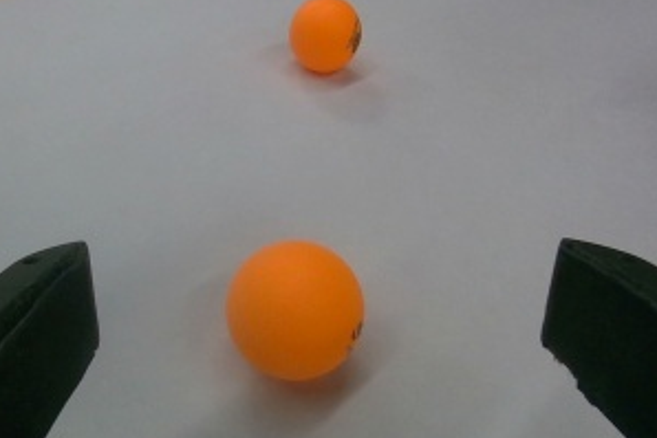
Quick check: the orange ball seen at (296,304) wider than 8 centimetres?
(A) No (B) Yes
A

